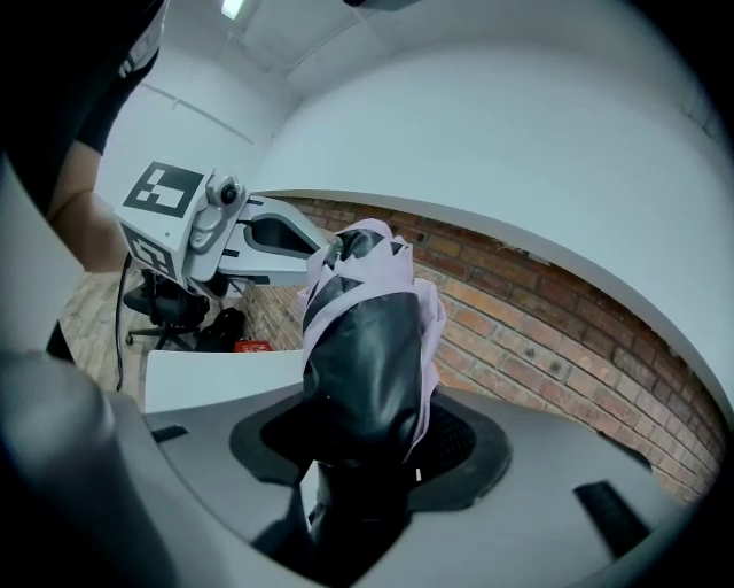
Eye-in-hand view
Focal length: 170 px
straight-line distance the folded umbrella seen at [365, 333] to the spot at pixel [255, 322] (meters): 1.294
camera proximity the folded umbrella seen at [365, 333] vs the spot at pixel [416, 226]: folded umbrella seen at [365, 333]
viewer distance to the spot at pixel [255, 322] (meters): 1.083
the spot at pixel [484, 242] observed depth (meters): 0.445
